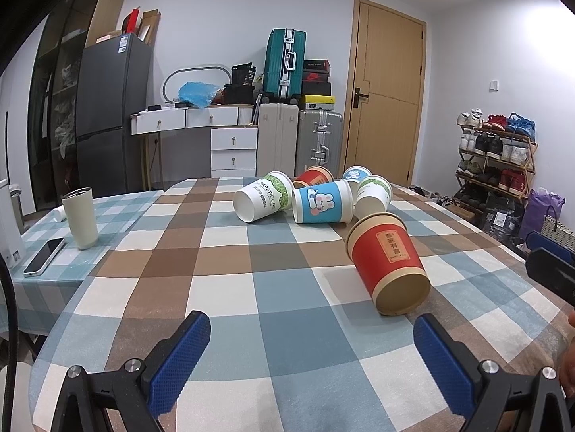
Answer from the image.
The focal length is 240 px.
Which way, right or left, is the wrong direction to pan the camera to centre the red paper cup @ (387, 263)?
left
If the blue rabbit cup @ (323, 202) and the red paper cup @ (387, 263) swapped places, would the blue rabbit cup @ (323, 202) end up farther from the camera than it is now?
no
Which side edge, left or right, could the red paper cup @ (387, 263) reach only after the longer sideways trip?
left
